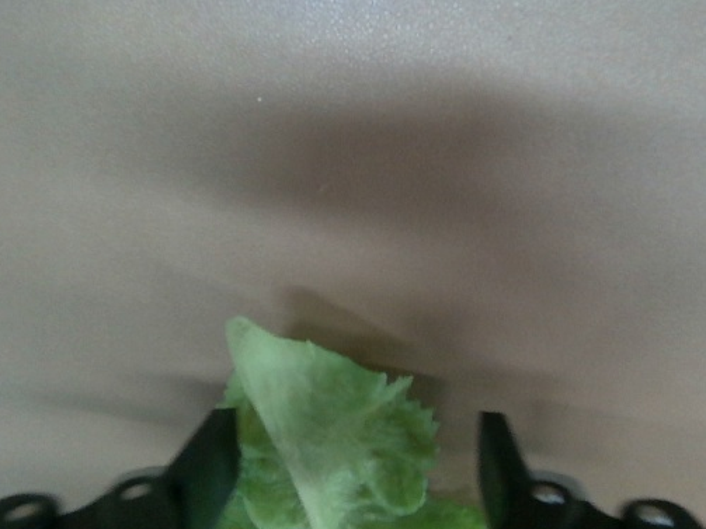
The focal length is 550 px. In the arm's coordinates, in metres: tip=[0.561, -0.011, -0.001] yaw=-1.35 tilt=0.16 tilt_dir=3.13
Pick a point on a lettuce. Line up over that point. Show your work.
Lettuce: at (330, 498)
Spot straight below the gripper: (362, 435)
Error right in the picture ~ -0.008 m
Error up in the picture ~ -0.007 m
Picture right, in the arm's axes = (cos(yaw), sin(yaw)) = (cos(-1.35), sin(-1.35)) = (0.219, -0.976)
Picture up, in the arm's axes = (-sin(yaw), cos(yaw)) = (0.976, 0.219)
Move = error right * picture right + error up * picture up = -0.008 * (0.219, -0.976) + (-0.007) * (0.976, 0.219) = (-0.009, 0.006) m
Target = tip + move = (0.561, -0.011) + (-0.009, 0.006) = (0.552, -0.005) m
Distance to move = sqrt((-0.009)**2 + 0.006**2) = 0.011 m
Lined up before the move (within 0.02 m)? 0.011 < 0.02, so yes
